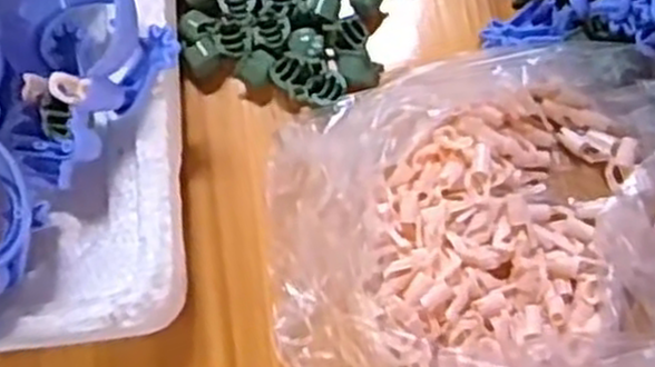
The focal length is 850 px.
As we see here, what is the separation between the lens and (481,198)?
35.8 centimetres

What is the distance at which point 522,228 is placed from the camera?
354mm

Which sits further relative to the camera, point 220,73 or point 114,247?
point 220,73

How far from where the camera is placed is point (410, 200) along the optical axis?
1.167 feet

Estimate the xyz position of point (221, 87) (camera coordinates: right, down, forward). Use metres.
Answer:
(-0.049, -0.045, 0.398)

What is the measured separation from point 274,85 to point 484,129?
0.096 meters

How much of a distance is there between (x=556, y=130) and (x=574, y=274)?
0.067 meters

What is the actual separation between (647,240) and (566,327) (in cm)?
5.3

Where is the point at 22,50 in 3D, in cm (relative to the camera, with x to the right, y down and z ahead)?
(-12.2, -5.4, 35.1)

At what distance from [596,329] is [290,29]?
0.188 m

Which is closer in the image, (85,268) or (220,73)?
(85,268)

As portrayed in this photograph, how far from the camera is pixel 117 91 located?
0.344 metres

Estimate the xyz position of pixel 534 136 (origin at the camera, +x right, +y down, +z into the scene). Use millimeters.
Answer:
(92, -21, 369)

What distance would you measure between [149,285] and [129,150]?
0.191ft

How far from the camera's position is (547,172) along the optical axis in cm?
37.1

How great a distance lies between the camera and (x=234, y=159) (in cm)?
38.6

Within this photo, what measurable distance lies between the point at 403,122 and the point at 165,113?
99 mm

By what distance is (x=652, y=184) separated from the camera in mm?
360

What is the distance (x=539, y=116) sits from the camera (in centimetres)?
37.2

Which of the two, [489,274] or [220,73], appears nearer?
[489,274]

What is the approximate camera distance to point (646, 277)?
346 millimetres
